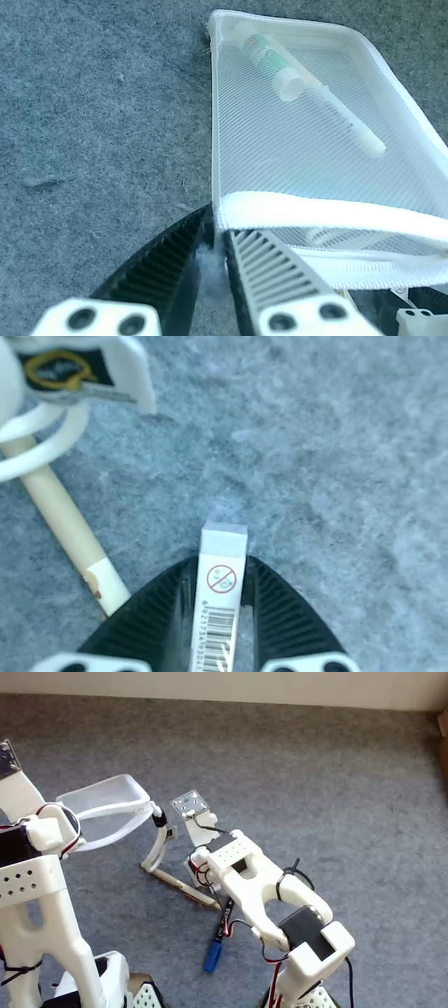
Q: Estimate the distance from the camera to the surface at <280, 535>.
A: The depth is 0.119 m.
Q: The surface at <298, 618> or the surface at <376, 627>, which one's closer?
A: Pretty sure it's the surface at <298, 618>.
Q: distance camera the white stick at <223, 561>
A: Estimated at 0.104 m.
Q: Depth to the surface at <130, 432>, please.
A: 0.113 m, roughly.
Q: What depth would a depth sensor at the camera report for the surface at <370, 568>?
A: It's 0.120 m away.
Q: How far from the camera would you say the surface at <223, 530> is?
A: The camera is 0.104 m from the surface at <223, 530>.
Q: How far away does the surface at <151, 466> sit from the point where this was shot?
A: 0.115 m or so.
